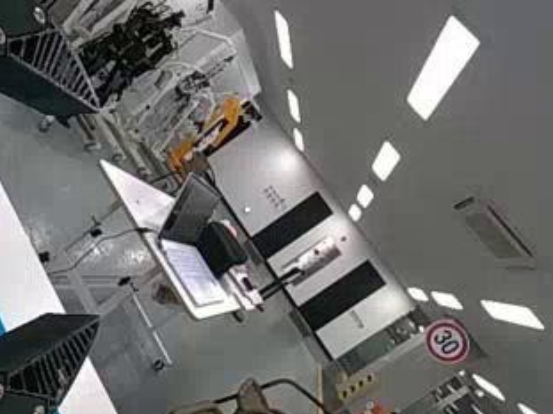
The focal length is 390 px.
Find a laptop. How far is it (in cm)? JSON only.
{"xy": [198, 199], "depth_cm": 133.6}
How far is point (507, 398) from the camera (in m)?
7.167
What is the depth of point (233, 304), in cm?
153.5
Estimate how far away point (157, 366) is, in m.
2.190
